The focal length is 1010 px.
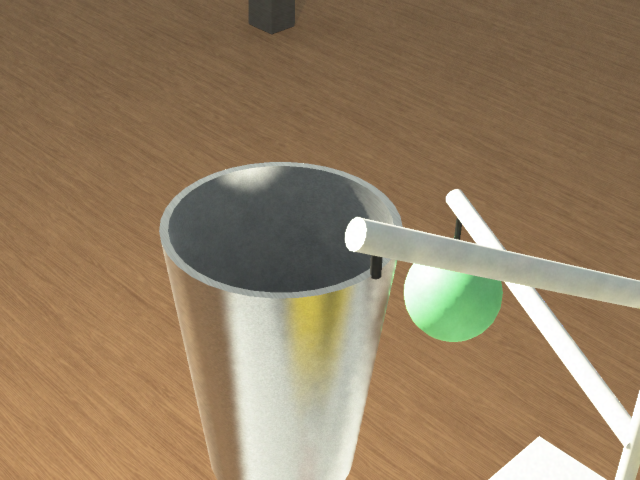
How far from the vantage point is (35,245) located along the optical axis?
2.354 metres

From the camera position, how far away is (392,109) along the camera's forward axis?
295.6 centimetres

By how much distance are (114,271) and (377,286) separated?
2.006m

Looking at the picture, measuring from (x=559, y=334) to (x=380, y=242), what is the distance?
20.2 centimetres

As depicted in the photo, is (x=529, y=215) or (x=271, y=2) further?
(x=271, y=2)

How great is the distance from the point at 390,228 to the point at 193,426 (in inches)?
64.26

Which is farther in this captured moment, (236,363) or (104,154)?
(104,154)

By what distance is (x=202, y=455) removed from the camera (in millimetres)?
1829

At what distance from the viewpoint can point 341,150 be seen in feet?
9.026

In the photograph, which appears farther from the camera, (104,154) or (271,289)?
(104,154)

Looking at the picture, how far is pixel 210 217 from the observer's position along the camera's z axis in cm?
37.7

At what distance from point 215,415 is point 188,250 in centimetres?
6.1

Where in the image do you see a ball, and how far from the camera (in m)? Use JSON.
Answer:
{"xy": [451, 302], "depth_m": 0.557}

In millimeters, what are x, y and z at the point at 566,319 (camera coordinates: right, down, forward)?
(532, 172, 2173)

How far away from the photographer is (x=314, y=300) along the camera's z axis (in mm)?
317

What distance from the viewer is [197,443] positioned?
6.078 feet

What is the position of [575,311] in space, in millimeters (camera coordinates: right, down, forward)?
(558, 156, 2196)

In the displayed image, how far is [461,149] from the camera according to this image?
277.0 cm
